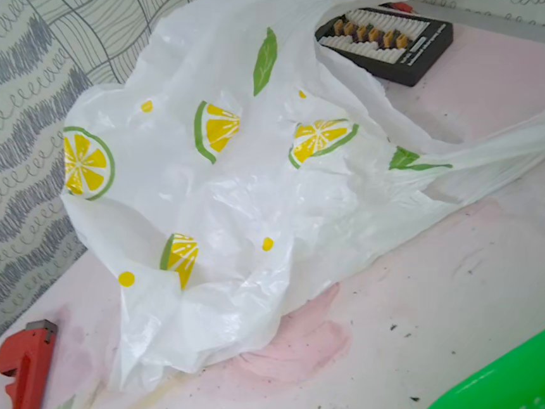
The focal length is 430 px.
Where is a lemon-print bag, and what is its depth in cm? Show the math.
Location: (249, 170)
Edges: (190, 3), (365, 266)
Apparent span = sqrt((365 - 190)^2 + (266 - 3)^2) = 316 px
Physical span: about 28.0 cm
Depth = focal length * physical span / apparent span = 430 * 28.0 / 316 = 38.1 cm
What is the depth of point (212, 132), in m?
0.42
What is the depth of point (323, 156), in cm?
31.8
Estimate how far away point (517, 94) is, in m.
0.37
